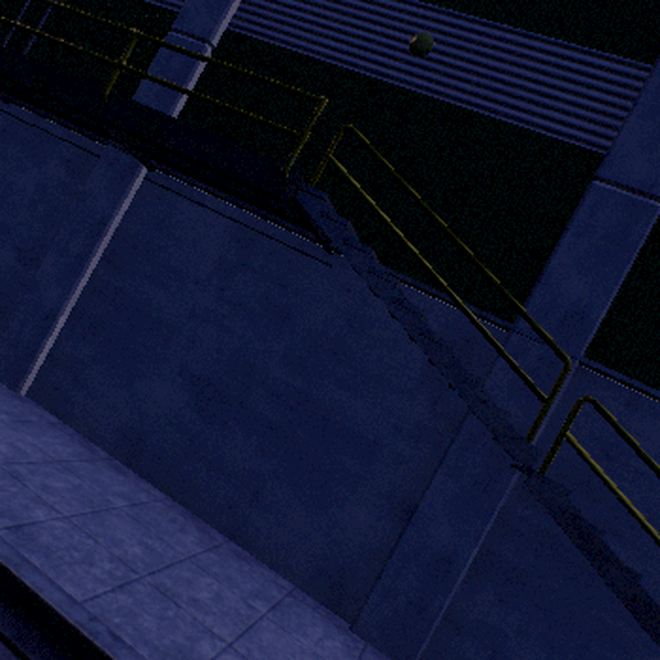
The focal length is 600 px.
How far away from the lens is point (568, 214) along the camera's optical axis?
31.0ft

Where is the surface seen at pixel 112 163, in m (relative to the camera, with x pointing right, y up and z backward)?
(-4.15, 3.15, -11.02)

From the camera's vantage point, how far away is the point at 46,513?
6.89m

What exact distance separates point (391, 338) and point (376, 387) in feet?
2.64

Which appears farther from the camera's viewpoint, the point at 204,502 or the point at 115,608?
the point at 204,502

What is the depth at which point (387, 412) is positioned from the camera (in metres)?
9.44

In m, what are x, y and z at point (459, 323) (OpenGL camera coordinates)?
(1.91, 0.09, -9.47)

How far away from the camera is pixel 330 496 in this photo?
937cm

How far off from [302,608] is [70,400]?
545 cm

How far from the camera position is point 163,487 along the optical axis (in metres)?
9.92

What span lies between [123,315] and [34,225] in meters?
2.88

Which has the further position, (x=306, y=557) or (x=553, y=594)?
(x=306, y=557)

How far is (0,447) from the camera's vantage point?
7.94m

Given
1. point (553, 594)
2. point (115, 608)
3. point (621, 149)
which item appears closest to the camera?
point (115, 608)

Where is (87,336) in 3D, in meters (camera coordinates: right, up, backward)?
(-4.50, -0.13, -10.71)

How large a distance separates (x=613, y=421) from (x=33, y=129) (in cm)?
1160

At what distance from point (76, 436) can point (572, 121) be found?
956 centimetres

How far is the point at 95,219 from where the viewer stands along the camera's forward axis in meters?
10.9

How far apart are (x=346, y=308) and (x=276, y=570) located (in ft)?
14.0

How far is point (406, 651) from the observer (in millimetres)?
8594

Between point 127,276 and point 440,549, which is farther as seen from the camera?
point 127,276

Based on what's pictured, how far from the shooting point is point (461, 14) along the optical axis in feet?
34.0

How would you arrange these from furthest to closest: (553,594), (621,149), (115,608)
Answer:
(621,149)
(553,594)
(115,608)
